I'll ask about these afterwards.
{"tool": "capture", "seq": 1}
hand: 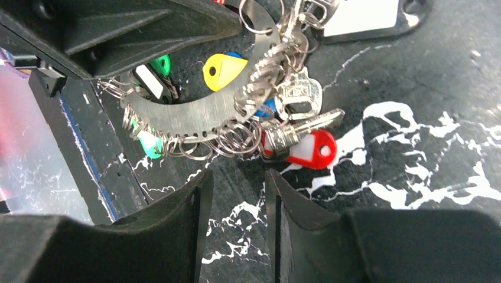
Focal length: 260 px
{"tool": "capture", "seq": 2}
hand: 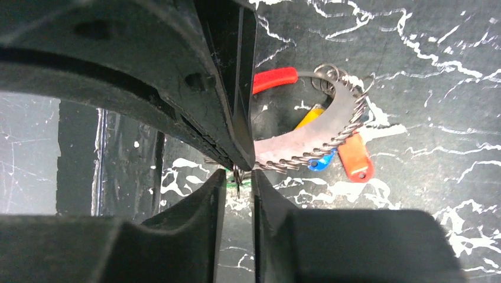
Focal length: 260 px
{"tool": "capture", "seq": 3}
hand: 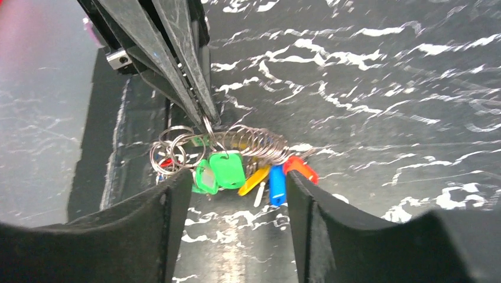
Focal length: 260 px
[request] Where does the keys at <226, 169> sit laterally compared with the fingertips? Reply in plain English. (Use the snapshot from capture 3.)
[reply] About 8 millimetres left.
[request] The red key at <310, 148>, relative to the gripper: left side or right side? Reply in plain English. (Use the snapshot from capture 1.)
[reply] My answer: right.
